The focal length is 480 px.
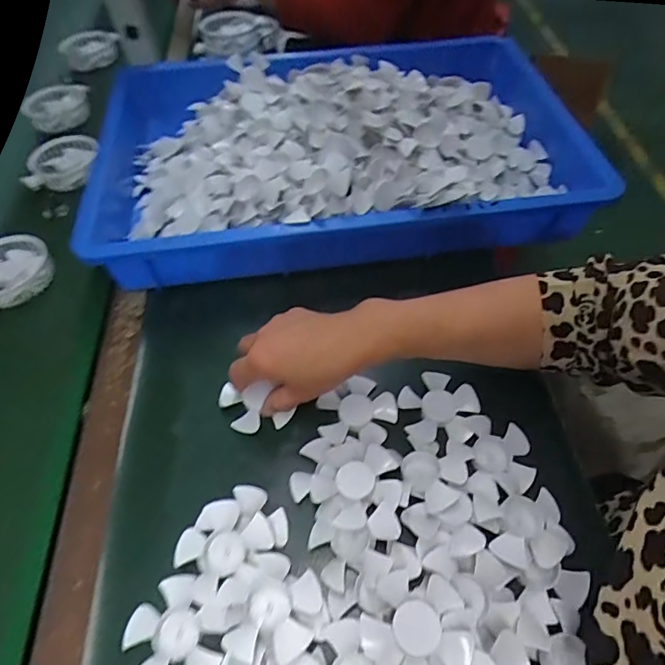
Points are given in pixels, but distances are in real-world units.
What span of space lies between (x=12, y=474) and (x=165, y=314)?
0.211 m

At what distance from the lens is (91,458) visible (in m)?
0.432

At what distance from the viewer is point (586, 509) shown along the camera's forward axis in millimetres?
395

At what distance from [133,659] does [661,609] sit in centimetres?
32.9

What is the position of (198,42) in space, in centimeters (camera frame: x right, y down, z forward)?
(-21.4, -46.1, 76.3)

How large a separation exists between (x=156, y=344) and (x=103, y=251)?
103 millimetres

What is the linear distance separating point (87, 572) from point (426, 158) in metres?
0.516

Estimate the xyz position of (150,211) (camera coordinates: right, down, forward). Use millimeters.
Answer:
(-209, -140, 550)

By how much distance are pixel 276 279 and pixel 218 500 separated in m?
0.250

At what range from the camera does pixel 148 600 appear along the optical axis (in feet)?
1.172

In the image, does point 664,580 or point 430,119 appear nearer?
point 664,580

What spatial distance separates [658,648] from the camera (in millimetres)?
247

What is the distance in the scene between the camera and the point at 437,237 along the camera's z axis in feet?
1.674

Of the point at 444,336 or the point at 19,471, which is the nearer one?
the point at 444,336

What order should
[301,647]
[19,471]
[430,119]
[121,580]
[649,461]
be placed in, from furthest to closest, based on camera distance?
[649,461]
[430,119]
[19,471]
[121,580]
[301,647]

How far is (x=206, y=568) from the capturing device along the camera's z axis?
363 millimetres

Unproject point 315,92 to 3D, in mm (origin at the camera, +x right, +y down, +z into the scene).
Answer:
(-21, -301, 601)

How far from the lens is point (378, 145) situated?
0.540 metres

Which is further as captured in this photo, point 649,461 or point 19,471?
point 649,461

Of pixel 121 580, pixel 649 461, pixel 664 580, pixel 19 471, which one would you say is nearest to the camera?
pixel 664 580

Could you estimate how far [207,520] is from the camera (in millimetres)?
375

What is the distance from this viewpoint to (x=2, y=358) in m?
0.514

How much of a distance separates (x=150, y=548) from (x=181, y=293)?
0.271 m
